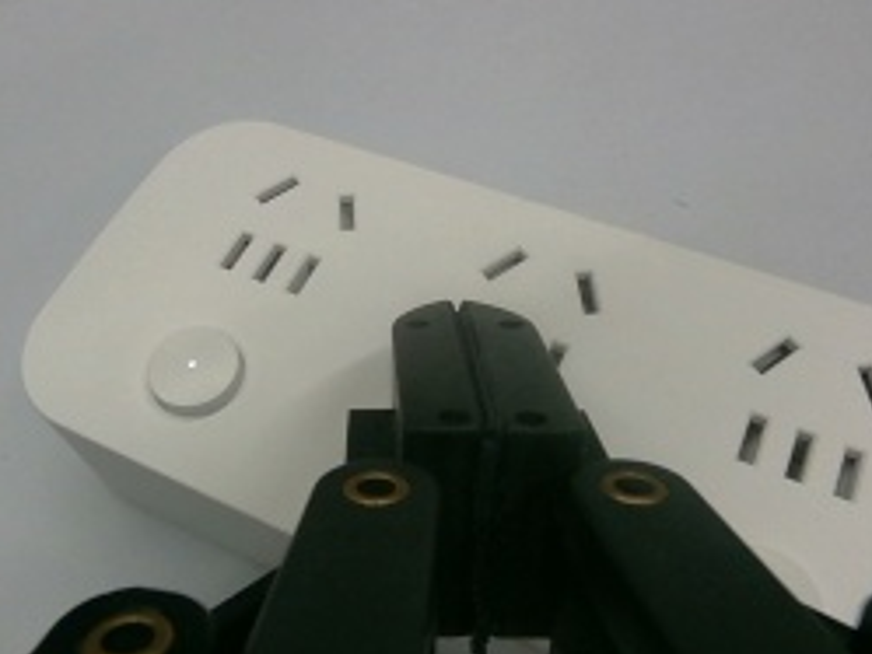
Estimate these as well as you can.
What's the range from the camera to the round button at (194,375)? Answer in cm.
The z-distance from the camera to the round button at (194,375) is 11.8 centimeters.
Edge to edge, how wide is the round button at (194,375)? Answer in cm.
The true width of the round button at (194,375) is 1.5 centimeters.
